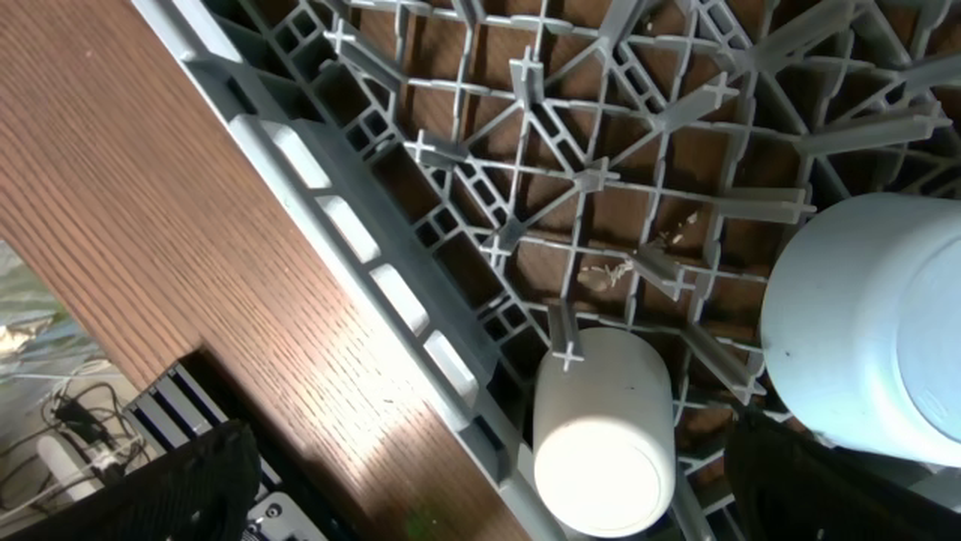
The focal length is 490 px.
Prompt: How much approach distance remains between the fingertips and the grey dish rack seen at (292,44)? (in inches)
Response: Roughly 9.3 in.

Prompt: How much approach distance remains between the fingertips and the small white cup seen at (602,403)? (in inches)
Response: Roughly 3.6 in.

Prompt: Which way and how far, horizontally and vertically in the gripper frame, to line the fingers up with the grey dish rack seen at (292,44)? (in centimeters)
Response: The alignment correction needed for the grey dish rack seen at (292,44) in the tool frame is 11.0 cm to the left and 6.7 cm up.

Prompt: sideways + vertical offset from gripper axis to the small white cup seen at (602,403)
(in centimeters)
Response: It's 5.1 cm to the right and 6.9 cm down.

